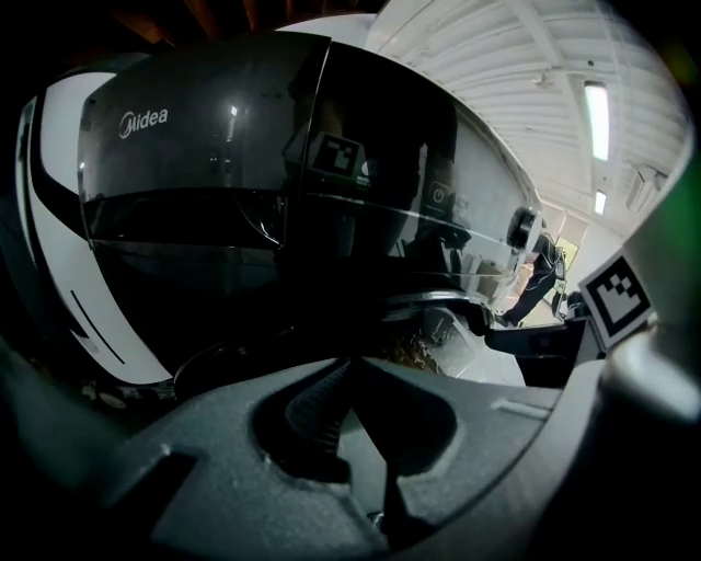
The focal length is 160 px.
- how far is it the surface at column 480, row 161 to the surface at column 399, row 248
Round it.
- 0.10 meters.
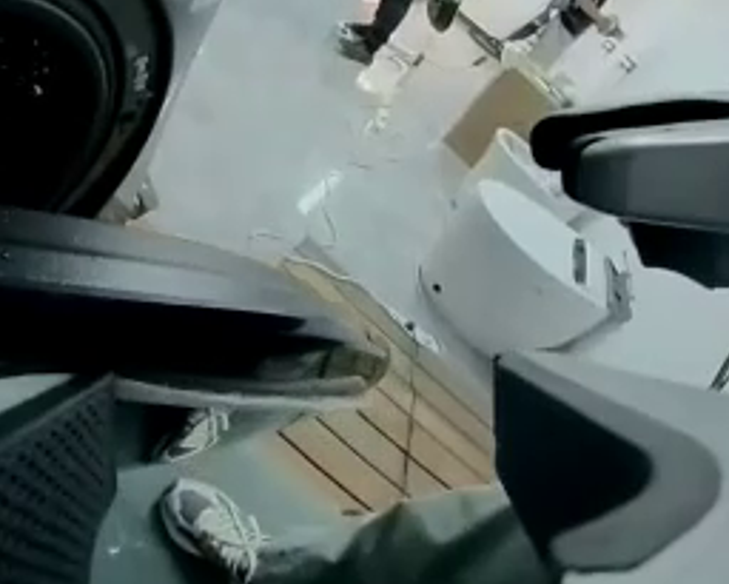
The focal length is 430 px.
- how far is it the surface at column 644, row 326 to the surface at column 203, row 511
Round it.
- 1.38 meters.
